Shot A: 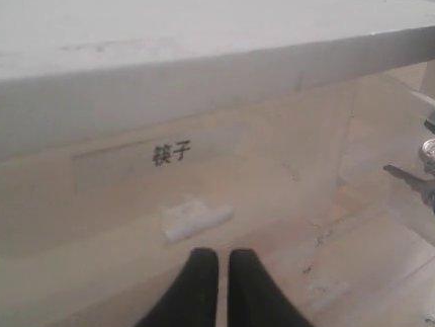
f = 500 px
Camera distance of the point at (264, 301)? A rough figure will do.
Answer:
88mm or so.
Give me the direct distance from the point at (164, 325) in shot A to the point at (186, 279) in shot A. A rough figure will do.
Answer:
Estimated: 17mm.
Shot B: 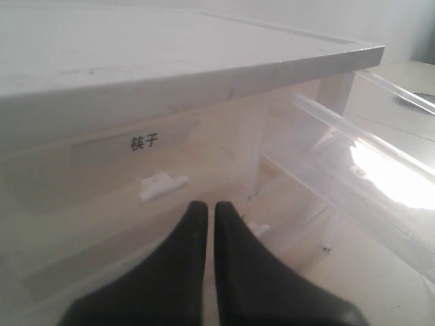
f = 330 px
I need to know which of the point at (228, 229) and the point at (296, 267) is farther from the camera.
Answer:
The point at (296, 267), it's more distant.
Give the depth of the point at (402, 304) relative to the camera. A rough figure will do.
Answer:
It's about 330mm away.
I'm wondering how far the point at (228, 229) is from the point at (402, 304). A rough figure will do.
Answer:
Looks like 326mm.
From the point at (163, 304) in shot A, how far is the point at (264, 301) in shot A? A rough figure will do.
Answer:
Around 18mm, point to point.
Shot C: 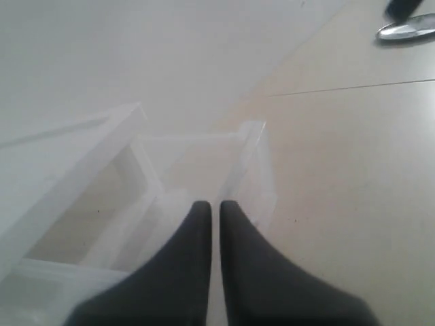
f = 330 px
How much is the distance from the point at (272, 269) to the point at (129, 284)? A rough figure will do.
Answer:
Somewhere around 30mm.
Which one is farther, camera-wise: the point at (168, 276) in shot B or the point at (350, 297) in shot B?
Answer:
The point at (350, 297) in shot B, I'd say.
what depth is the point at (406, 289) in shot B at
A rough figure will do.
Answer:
Roughly 347mm from the viewpoint.
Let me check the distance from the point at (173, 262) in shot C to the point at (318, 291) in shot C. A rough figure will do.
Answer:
Just about 32mm.
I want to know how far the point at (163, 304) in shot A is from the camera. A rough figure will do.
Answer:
Depth: 87mm.
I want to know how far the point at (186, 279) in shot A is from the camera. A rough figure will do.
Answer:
96mm, roughly.
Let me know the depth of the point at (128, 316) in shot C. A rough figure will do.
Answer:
Maybe 50mm.
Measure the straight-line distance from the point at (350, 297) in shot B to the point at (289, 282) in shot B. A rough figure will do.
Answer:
Straight line: 319mm.
